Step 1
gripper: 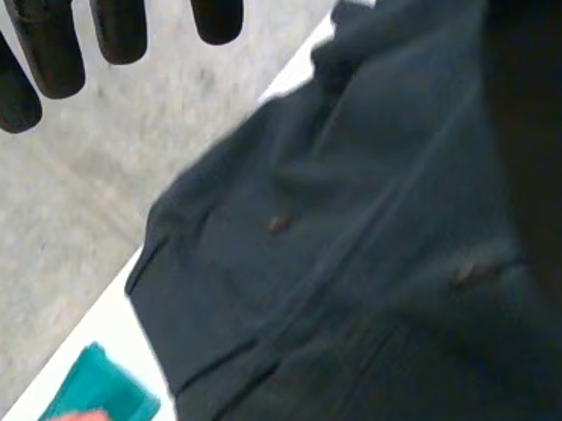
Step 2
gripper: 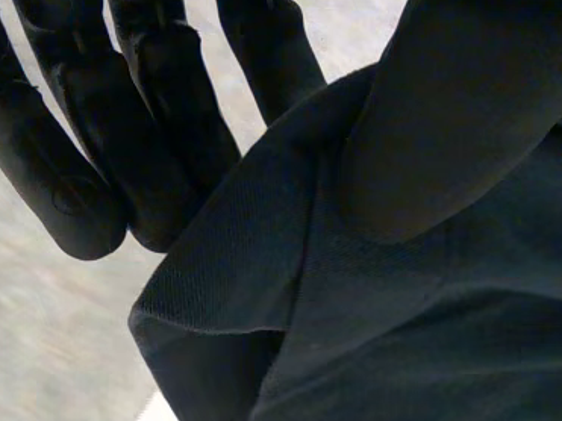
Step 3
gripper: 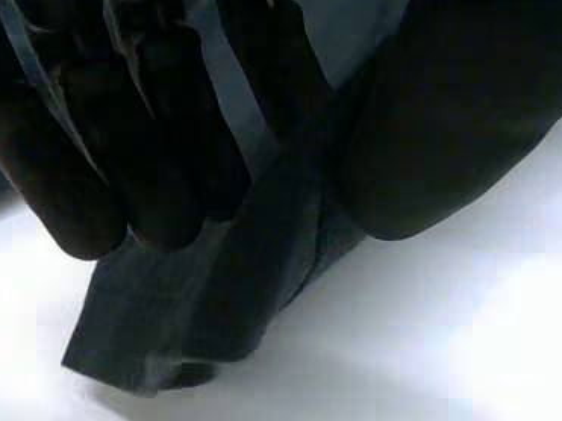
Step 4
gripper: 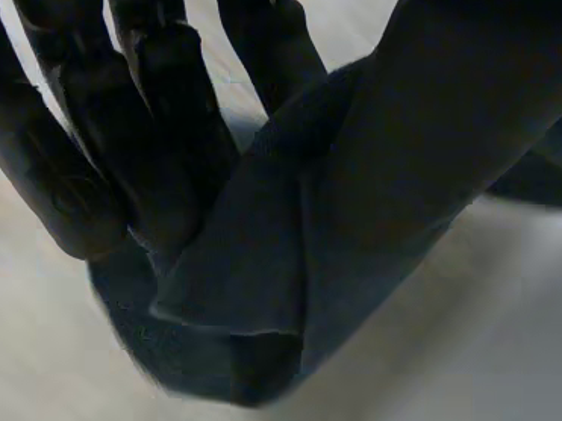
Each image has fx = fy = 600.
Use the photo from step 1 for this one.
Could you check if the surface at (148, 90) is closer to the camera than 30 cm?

No

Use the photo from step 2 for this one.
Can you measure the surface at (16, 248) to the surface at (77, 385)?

15.1 cm

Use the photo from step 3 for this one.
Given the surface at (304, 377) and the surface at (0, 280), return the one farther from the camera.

The surface at (0, 280)

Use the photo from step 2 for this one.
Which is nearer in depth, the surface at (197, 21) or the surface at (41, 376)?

The surface at (41, 376)

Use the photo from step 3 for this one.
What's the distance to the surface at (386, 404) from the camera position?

21.8 cm

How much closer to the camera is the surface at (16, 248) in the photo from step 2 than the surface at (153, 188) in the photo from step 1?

17.8 cm

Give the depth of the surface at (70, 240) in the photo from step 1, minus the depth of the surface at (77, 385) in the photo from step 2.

8.8 cm

